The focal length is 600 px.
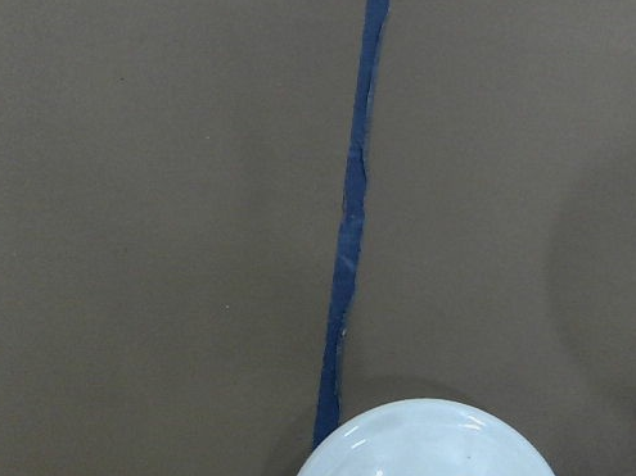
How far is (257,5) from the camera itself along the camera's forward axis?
0.815 feet

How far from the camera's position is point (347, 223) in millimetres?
238

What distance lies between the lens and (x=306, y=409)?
231 millimetres

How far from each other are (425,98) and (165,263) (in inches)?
4.88

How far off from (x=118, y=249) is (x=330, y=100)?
0.338 ft

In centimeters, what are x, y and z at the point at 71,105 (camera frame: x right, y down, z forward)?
(-9.8, -5.3, 24.6)

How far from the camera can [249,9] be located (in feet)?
0.81

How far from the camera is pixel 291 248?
23.8cm

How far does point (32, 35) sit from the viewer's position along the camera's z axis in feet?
0.82

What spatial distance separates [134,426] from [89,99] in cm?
13.0

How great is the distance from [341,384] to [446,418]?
4.2 cm

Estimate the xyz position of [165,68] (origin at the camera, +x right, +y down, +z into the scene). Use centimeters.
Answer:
(-6.2, -6.9, 24.7)

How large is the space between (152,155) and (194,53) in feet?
0.15

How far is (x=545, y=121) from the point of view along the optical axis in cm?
24.1

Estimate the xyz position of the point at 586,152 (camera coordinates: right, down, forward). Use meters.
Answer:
(0.110, -0.035, 0.239)

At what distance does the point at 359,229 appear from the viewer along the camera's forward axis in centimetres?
23.8

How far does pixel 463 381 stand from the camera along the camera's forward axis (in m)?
0.23

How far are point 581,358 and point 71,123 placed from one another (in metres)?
0.22

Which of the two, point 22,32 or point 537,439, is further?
point 22,32
